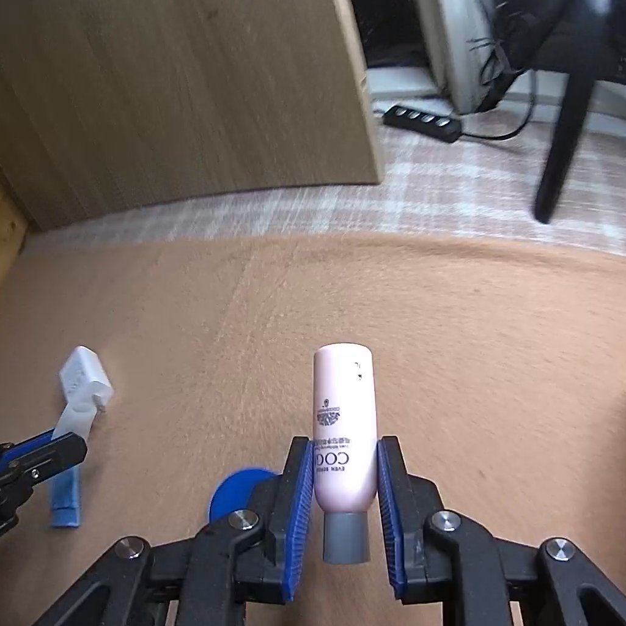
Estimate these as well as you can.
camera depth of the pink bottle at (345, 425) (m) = 0.113
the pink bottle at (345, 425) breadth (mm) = 19
